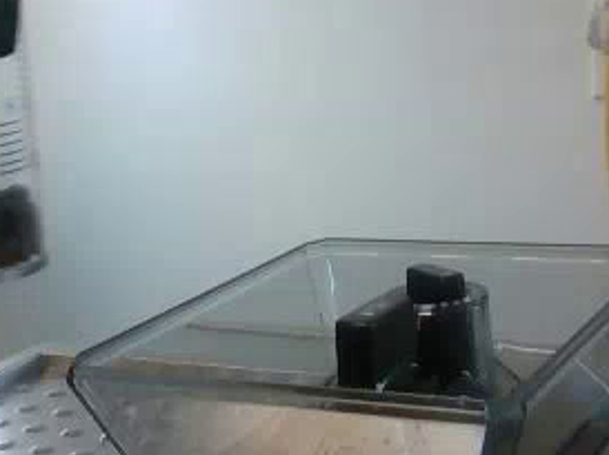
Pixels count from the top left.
Between the point at (398, 278) and the point at (543, 23), what's the distance (feet)? Round it. Format: JSON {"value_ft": 2}
Need depth of the point at (294, 174) from the camera. (Unit: feet) Round it. Format: JSON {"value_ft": 4}
The point at (316, 69) is how far from the camera (feet)? Round it. Format: JSON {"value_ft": 4}
what depth is the point at (543, 23) at
(Unit: feet) Round it. Format: JSON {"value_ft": 4}
Which is farther from the spot the photo was taken from, the point at (398, 278) or the point at (230, 256)? Format: JSON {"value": "point at (230, 256)"}
distance from camera to the point at (105, 220) (feet)? Round it. Format: JSON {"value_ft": 5}
Report the depth value at the point at (274, 116). (Unit: feet) Round it. Format: JSON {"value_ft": 4}
